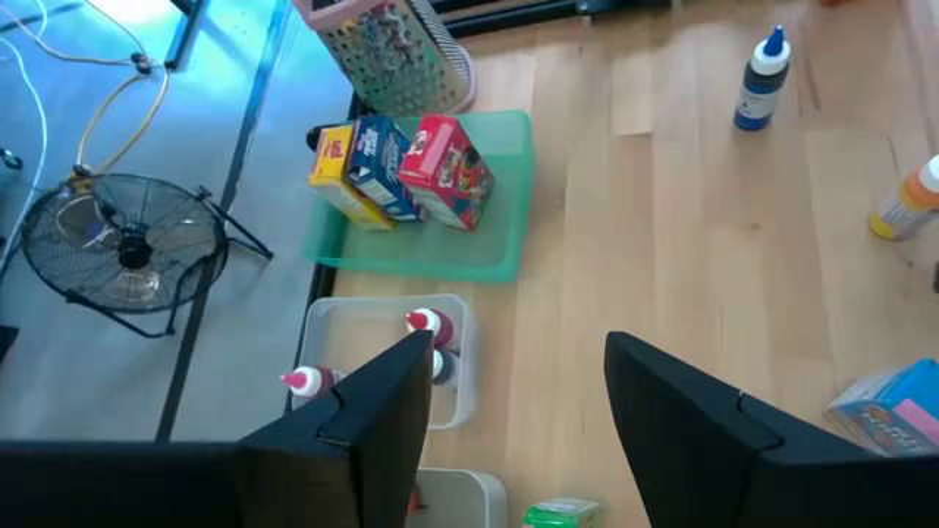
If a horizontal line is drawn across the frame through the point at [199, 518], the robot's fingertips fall above it.
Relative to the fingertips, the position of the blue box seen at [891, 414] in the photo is lower.
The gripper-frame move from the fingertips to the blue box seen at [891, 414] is 0.24 m to the right, 0.13 m down and 0.14 m forward.
